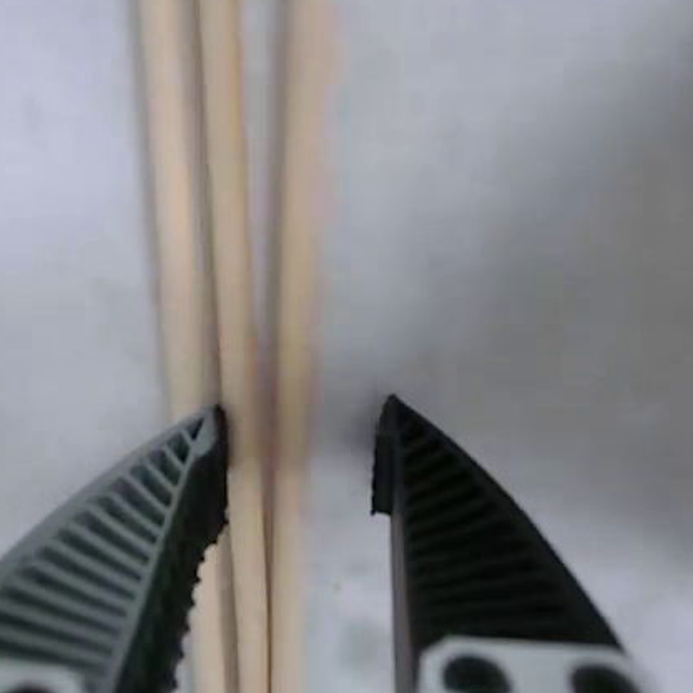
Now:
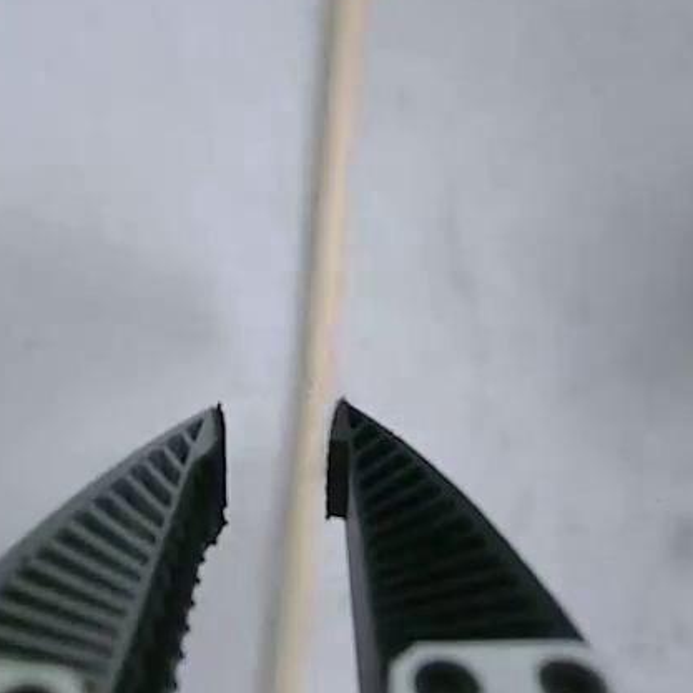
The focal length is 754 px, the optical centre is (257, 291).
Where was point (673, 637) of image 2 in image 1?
out of view
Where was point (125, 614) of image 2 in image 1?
on the gripper
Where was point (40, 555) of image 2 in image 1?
on the gripper
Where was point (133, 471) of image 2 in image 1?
on the gripper
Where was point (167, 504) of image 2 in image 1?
on the gripper
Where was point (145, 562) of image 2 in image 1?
on the gripper
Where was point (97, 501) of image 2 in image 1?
on the gripper
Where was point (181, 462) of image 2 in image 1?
on the gripper
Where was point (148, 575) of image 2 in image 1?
on the gripper
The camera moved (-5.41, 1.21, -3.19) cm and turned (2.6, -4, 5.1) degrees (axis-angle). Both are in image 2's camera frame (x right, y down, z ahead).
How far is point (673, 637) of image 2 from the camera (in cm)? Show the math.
Same point in image 1: out of view, so can't triangulate
Estimated depth: about 18.4 cm
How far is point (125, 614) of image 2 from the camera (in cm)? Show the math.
Same point in image 1: it moves with the camera, so can't triangulate
Estimated depth: about 8.8 cm
